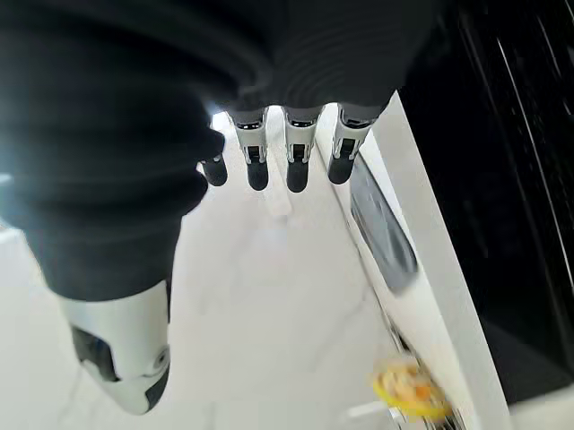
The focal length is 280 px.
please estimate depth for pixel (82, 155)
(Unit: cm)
Roughly 4.8cm from the viewpoint.
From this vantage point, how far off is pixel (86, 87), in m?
I'd estimate 0.044m.
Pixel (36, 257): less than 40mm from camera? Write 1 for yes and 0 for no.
0
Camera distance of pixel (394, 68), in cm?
Estimated at 8.2cm.
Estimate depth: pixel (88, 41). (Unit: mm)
The depth is 42mm.
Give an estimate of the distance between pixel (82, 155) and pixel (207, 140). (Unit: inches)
~1.2in
